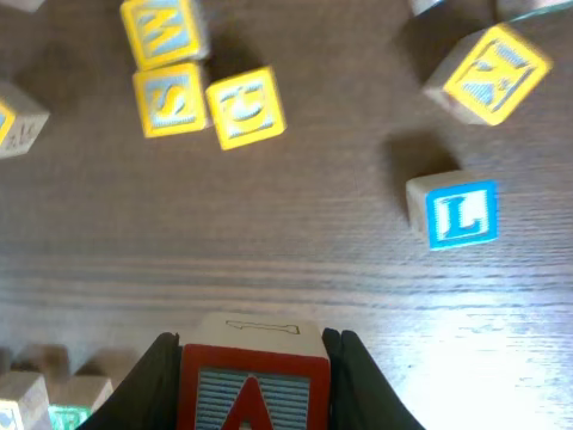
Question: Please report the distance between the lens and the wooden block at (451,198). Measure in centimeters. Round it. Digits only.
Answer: 18

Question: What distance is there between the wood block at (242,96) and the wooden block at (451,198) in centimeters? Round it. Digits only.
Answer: 11

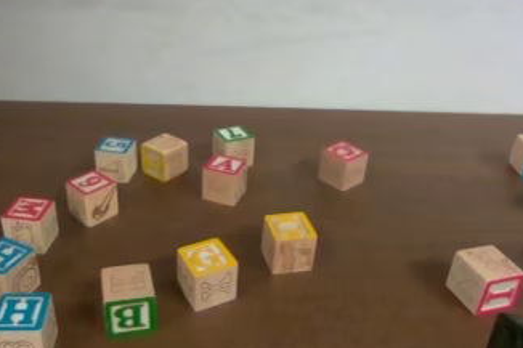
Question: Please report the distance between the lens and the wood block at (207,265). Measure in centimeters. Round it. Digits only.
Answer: 33

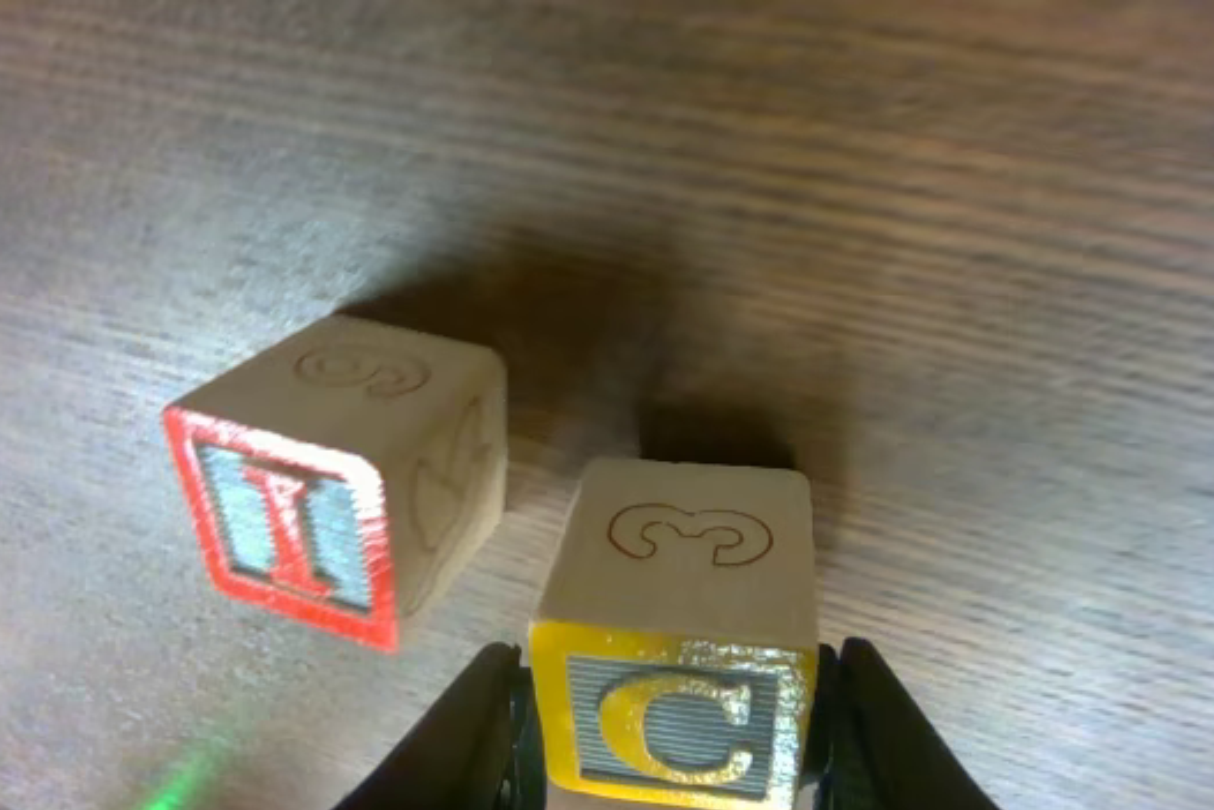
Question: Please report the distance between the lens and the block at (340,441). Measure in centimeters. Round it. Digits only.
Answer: 8

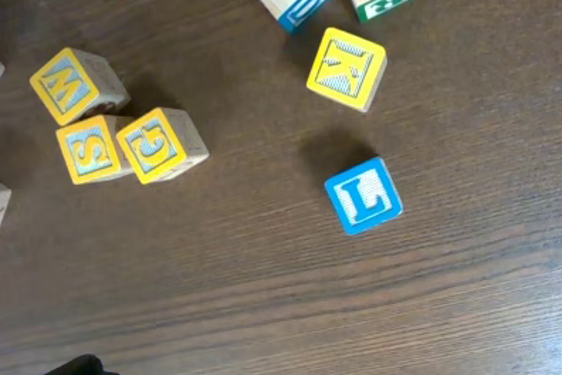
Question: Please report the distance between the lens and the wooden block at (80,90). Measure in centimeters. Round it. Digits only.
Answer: 24

